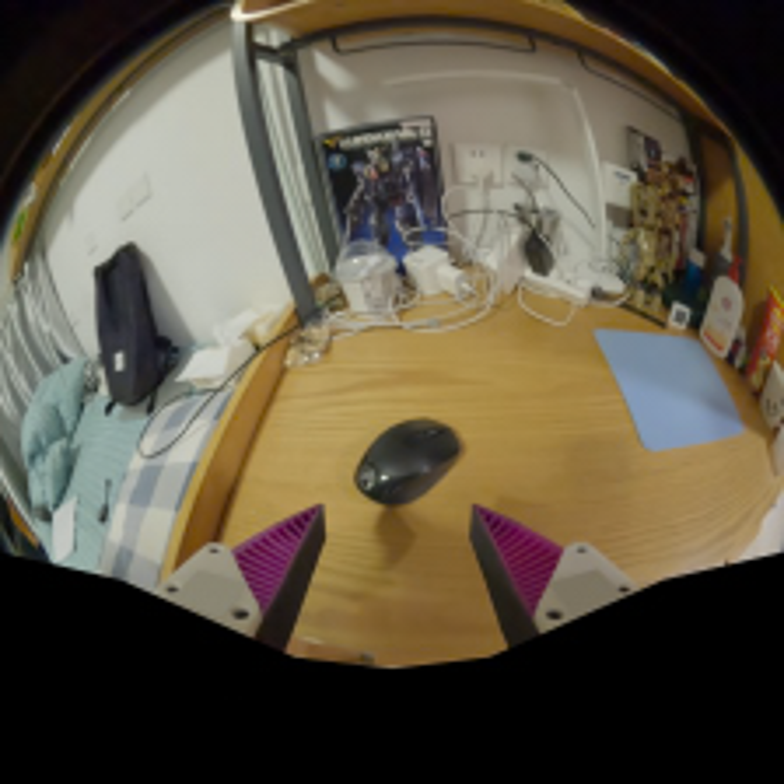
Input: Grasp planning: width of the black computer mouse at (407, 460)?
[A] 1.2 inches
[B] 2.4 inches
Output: [B]
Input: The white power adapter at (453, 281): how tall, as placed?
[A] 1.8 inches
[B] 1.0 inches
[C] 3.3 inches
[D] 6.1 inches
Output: [A]
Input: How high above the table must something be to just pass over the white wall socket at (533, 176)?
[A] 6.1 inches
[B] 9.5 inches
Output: [B]
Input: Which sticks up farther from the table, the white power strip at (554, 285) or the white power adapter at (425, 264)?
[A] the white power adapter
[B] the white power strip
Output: [A]
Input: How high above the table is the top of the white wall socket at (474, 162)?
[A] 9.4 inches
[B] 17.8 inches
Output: [A]
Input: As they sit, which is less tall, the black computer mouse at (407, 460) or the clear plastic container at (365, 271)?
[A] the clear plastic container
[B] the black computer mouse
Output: [B]
